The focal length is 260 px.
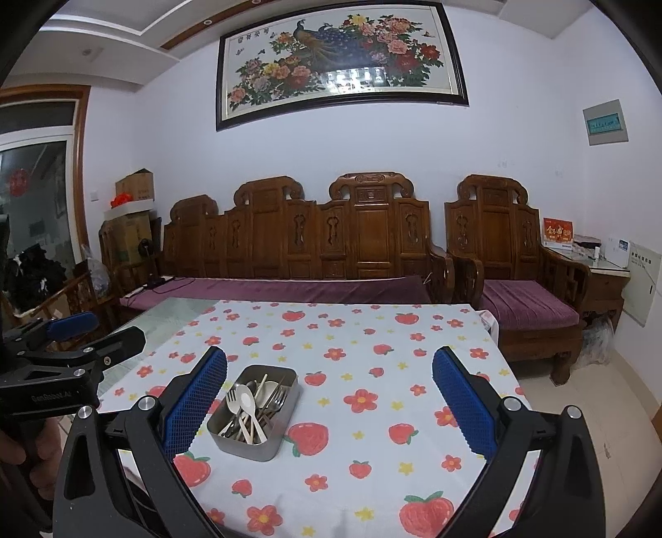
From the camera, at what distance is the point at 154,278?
174.9 centimetres

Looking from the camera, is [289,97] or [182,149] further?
[182,149]

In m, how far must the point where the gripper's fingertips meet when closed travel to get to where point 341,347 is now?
0.564

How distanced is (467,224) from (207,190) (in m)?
1.882

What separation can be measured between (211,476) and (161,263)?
211.8cm

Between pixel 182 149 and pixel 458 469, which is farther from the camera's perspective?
pixel 182 149

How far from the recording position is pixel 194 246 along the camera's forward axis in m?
1.813

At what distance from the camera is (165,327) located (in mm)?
818

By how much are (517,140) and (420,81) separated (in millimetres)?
757

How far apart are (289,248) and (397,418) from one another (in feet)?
4.457

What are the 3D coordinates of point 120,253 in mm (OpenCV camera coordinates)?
(-1753, -218, 1594)

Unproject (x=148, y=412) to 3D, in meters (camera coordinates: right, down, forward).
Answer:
(-0.061, 0.045, 0.061)

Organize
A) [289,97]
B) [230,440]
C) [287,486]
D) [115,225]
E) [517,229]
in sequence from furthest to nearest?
1. [115,225]
2. [289,97]
3. [517,229]
4. [230,440]
5. [287,486]

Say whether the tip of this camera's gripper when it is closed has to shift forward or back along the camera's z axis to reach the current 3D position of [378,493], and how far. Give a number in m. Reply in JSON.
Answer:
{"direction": "forward", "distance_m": 0.143}

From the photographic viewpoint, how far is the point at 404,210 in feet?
4.778

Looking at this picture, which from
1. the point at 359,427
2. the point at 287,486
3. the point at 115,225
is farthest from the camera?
the point at 115,225

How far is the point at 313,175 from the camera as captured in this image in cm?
156.3

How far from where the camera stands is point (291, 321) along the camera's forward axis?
2.741ft

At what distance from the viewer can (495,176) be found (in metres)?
1.270

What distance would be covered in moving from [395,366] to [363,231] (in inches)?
42.34

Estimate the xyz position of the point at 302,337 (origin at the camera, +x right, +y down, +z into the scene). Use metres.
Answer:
(-0.079, 0.172, 0.736)

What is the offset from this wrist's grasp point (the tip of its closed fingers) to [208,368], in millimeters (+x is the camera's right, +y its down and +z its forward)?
(-53, 2, -34)

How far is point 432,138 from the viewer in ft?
4.337

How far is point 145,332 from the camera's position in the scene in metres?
0.776

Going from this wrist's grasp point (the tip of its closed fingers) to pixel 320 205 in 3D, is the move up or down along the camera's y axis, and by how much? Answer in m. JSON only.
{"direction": "up", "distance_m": 0.500}

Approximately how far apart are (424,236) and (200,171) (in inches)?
68.25
